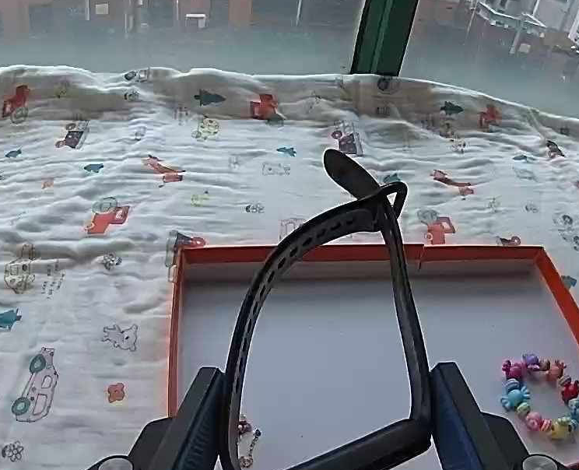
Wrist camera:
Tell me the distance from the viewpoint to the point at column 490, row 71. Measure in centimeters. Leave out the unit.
56.0
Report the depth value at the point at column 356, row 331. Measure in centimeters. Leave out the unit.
33.0
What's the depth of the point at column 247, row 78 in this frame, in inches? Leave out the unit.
20.0
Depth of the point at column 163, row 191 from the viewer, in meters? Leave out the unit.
0.409
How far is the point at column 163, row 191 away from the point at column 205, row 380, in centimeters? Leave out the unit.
31.7
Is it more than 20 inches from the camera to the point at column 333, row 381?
nope
